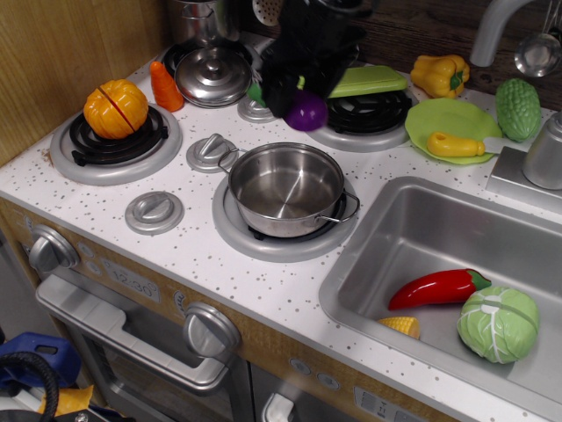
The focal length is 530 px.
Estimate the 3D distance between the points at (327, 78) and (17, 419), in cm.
33.3
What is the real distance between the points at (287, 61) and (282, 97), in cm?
2.8
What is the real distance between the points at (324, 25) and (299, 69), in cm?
4.6
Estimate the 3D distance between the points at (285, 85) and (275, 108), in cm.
2.9
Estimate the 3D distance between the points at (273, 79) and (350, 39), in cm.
7.3
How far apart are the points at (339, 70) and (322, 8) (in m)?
0.073
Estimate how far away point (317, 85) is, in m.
0.465
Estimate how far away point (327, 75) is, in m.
0.450
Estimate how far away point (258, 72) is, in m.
0.404
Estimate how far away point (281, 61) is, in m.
0.407
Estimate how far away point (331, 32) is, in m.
0.398
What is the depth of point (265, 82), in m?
0.409
